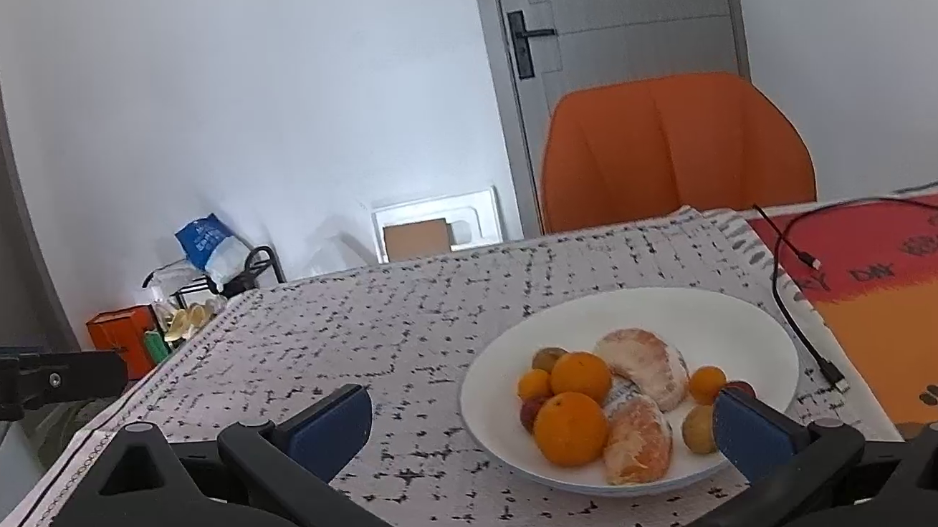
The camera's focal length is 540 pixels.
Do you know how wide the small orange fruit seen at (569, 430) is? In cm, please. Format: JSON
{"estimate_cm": 4.0}
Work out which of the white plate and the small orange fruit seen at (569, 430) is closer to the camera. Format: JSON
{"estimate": "small orange fruit"}
